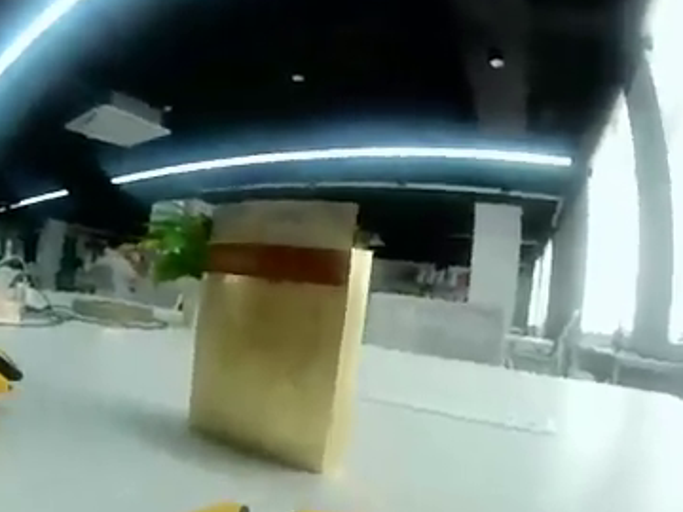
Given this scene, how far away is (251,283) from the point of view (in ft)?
0.881

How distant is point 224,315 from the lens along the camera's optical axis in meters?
0.275

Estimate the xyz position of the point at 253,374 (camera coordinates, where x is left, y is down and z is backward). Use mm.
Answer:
(60, 82, -265)

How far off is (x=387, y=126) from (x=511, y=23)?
6.191 feet

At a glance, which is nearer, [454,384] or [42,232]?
[454,384]

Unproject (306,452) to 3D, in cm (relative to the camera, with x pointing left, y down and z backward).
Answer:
(2.1, 13.1, -24.6)

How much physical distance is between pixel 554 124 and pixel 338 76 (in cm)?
214.3

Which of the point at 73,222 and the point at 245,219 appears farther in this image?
the point at 73,222

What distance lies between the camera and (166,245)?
845 mm

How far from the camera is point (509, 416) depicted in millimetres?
463

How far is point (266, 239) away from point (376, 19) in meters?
2.906

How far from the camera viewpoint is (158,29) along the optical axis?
8.573 feet

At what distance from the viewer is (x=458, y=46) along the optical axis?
2728 millimetres

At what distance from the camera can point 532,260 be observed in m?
5.445

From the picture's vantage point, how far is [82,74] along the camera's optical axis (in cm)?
299.8

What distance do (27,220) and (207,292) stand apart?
6.395 m

